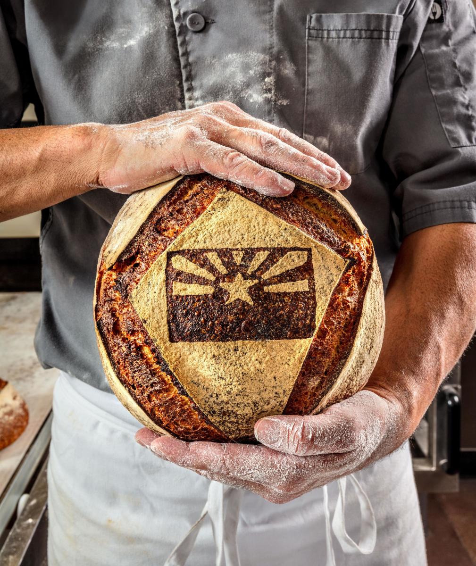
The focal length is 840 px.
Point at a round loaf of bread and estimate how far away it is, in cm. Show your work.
Location: (237, 304)
Endpoints: (96, 325), (381, 286)
Apparent size = sqrt((381 - 96)^2 + (325 - 286)^2) = 288 px
Real size: about 22.5 cm
Depth = focal length * real size / apparent size = 840 * 22.5 / 288 = 65.6 cm
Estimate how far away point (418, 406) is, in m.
0.758
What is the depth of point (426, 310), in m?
0.800
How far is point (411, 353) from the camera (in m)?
0.779
